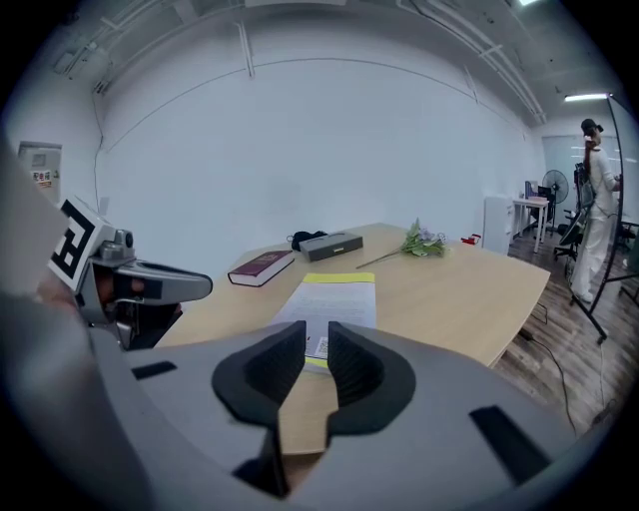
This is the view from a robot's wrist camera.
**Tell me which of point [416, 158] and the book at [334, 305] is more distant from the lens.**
point [416, 158]

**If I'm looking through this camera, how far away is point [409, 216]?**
1144 mm

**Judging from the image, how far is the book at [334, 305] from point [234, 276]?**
398 mm

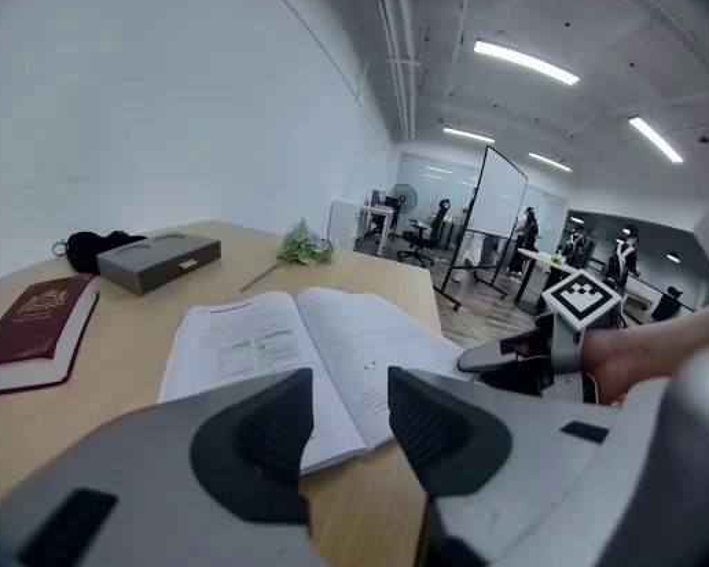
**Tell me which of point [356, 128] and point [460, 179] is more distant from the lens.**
point [460, 179]

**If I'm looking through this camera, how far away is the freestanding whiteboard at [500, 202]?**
1890 mm

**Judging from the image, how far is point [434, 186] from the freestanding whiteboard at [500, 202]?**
3332 mm

